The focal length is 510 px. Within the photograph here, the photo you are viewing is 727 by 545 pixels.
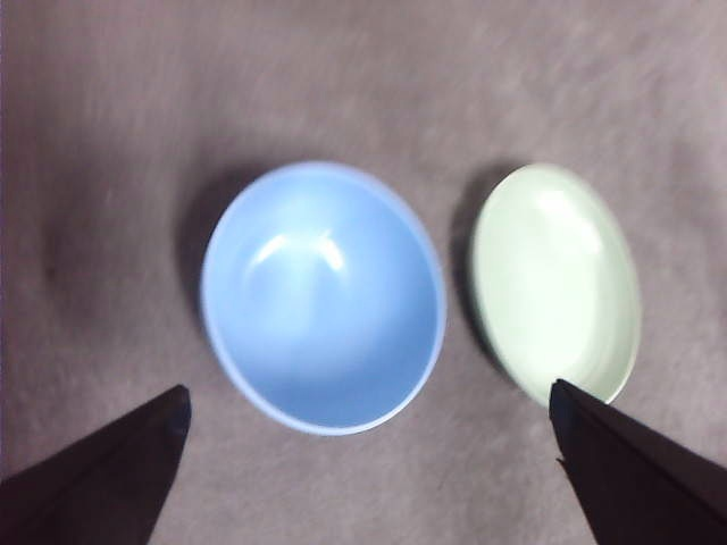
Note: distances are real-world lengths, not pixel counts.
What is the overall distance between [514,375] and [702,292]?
14.46 inches

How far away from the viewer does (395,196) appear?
36.7 centimetres

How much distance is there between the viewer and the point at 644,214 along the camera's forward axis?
1.831ft

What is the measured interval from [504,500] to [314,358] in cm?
18.1

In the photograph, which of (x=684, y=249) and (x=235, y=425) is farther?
(x=684, y=249)

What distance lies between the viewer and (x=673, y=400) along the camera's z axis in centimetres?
51.9

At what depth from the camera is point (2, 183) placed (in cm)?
23.9

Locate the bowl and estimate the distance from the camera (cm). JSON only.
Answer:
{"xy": [324, 295], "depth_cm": 31.4}

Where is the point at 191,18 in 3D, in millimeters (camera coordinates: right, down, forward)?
(-108, -152, 310)

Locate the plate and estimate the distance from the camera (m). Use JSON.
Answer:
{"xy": [557, 283], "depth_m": 0.440}

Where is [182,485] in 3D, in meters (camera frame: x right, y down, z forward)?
(-0.093, 0.104, 0.253)

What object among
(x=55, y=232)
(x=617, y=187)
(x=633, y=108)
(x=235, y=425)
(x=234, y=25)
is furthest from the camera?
(x=633, y=108)

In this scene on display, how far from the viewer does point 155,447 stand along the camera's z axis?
0.10 metres

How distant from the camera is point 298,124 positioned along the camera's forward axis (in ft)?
1.10

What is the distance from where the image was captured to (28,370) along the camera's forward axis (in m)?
0.23

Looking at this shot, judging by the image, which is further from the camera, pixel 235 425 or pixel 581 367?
pixel 581 367

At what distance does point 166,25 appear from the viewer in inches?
11.81

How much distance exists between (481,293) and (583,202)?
0.533 ft

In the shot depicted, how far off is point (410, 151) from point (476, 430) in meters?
0.21
